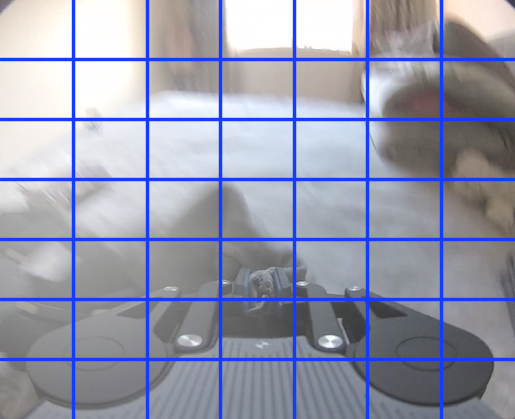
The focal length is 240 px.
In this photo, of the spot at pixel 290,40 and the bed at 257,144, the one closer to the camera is the bed at 257,144.
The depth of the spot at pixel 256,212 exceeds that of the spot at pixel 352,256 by 80 mm.
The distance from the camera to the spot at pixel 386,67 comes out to 702 mm.
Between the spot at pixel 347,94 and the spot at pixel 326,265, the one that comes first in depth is the spot at pixel 326,265.
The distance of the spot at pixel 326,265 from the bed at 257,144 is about 450 mm.
